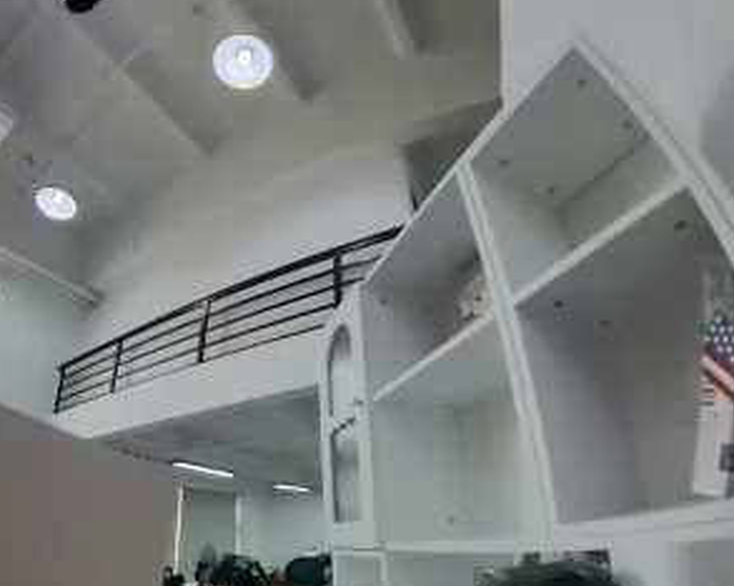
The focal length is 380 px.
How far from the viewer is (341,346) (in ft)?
3.42

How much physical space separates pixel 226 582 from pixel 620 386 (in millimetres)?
4963

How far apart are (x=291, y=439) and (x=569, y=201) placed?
161.17 inches

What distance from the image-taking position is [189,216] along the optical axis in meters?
4.94

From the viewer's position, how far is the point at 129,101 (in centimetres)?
444.5

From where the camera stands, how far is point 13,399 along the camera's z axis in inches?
151.38

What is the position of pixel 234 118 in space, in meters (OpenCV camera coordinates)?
(-1.776, -2.469, 5.122)

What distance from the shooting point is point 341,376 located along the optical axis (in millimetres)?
1011

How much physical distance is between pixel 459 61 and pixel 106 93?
169.90 inches

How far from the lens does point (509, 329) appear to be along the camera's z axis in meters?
0.50

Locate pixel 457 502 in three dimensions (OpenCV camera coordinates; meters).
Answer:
(0.214, 0.468, 0.757)

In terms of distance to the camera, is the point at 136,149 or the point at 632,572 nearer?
the point at 632,572

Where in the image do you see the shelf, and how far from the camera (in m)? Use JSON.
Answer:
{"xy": [604, 339], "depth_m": 0.577}

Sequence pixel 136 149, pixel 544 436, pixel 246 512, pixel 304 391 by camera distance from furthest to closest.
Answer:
pixel 246 512 > pixel 136 149 > pixel 304 391 > pixel 544 436

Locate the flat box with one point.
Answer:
(16,524)

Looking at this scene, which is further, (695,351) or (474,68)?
(474,68)

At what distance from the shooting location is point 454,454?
0.82 meters

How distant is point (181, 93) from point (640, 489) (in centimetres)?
587.3

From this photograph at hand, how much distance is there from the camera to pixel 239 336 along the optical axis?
3.54 metres
